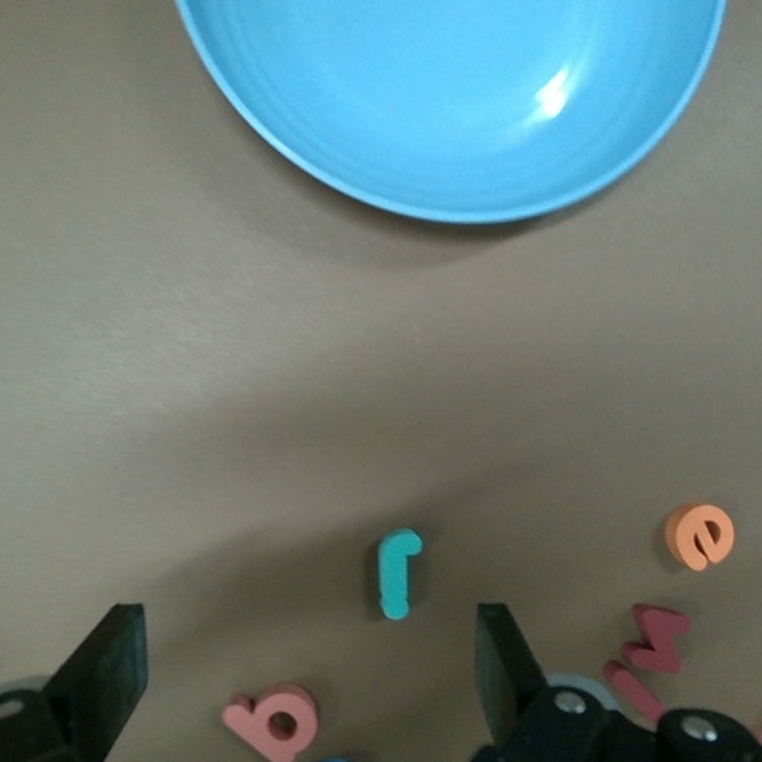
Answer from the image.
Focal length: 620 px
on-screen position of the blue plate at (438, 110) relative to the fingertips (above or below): above
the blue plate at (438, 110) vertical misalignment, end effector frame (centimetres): 16.3 up
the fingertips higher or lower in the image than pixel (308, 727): higher
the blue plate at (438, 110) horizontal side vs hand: right
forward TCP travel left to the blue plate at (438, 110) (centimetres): 8.8
